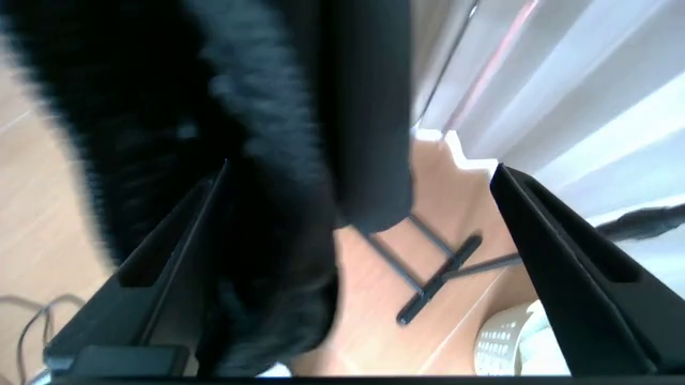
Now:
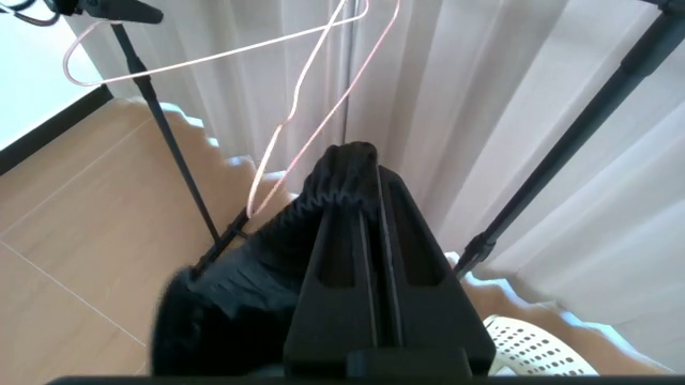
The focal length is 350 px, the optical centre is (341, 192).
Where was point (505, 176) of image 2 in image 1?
[654, 132]
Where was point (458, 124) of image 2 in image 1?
[623, 50]
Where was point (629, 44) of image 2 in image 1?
out of view
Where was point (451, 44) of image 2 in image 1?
out of view
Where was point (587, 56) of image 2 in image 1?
out of view
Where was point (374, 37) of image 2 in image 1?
out of view
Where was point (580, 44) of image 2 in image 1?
out of view
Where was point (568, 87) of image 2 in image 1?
out of view
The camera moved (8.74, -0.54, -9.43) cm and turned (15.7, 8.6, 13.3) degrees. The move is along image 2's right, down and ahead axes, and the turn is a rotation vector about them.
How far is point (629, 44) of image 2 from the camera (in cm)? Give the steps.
In image 1: out of view, so can't triangulate
Depth ≈ 61.9 cm
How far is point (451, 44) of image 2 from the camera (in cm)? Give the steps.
In image 1: out of view, so can't triangulate
Depth ≈ 75.7 cm
